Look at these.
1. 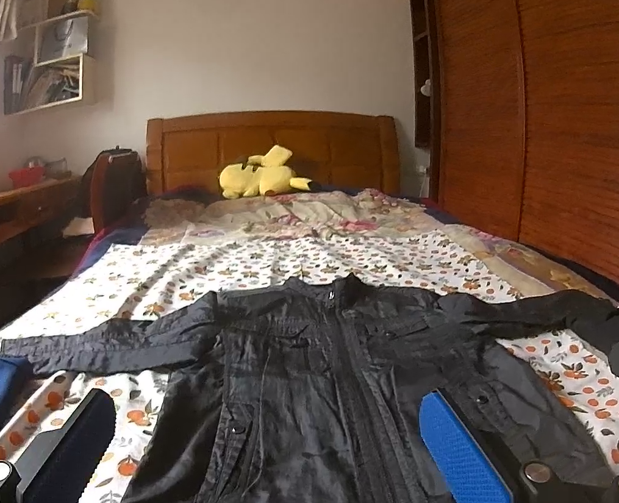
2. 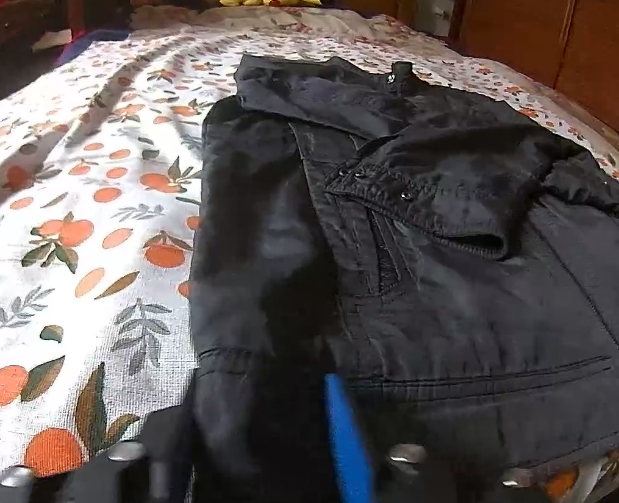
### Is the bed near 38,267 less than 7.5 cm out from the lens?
no

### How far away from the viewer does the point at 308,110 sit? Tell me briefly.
39.5 cm, roughly.

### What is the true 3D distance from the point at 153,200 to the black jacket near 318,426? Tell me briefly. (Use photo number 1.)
Straight line: 165.0 cm.

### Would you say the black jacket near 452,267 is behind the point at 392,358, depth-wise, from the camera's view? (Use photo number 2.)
yes

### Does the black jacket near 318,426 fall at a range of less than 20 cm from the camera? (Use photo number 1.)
no

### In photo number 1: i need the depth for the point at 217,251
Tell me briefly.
Close to 116.0 cm.

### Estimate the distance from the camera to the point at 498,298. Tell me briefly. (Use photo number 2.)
Close to 18.1 cm.

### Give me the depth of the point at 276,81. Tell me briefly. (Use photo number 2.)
45.8 cm, roughly.

